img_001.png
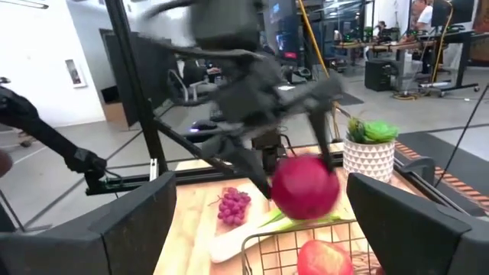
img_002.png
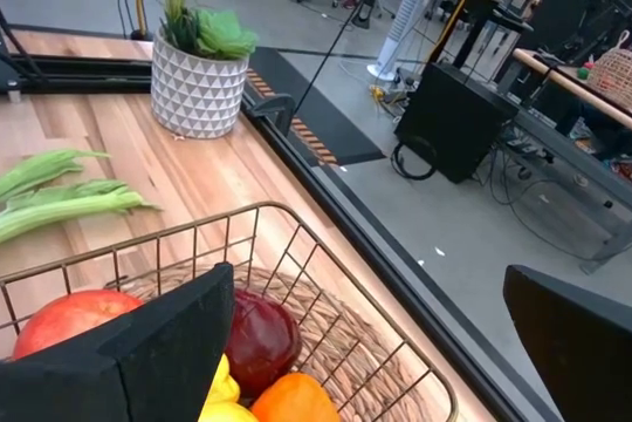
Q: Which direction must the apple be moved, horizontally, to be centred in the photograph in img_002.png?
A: right
